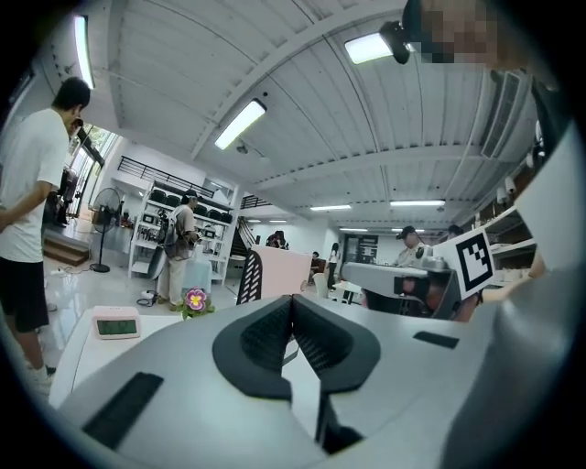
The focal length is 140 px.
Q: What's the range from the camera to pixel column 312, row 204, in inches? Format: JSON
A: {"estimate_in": 190.4}
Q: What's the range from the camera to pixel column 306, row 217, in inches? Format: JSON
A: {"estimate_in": 195.8}
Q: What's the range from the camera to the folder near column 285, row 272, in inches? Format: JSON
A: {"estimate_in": 15.2}
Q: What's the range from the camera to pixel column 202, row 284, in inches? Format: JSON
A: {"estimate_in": 76.9}
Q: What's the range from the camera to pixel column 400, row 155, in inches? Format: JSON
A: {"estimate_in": 64.9}
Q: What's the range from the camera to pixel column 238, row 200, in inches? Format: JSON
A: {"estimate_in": 142.7}
